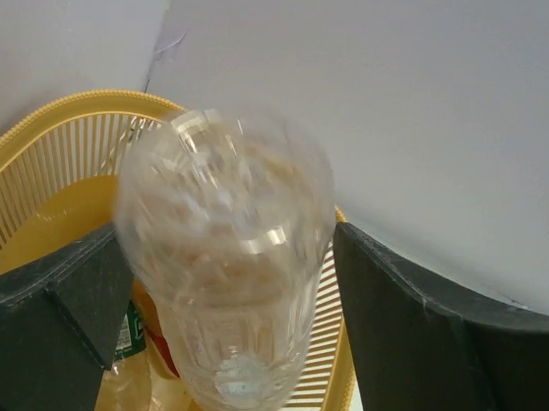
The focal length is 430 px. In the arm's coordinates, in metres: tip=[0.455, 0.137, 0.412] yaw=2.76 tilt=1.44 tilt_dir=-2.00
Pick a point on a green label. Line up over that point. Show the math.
Green label: pixel (132, 336)
Where the gripper would land: (132, 359)
Gap right in the image: about -0.004 m
Gap up in the image: about 0.020 m
Image right, in the arm's axes = (cos(yaw), sin(yaw)) = (cos(2.76), sin(2.76)) = (-0.928, 0.372)
Image up, in the arm's axes = (-sin(yaw), cos(yaw)) = (-0.372, -0.928)
Move = gap right * image right + gap up * image up = -0.004 * (-0.928, 0.372) + 0.020 * (-0.372, -0.928) = (-0.004, -0.020) m
New position = tip + move = (0.455, 0.137) + (-0.004, -0.020) = (0.451, 0.117) m
Length of the move = sqrt((-0.004)^2 + (-0.020)^2) = 0.02040 m
Lined up to begin with (within 0.02 m)? 0.02040 >= 0.02, so no
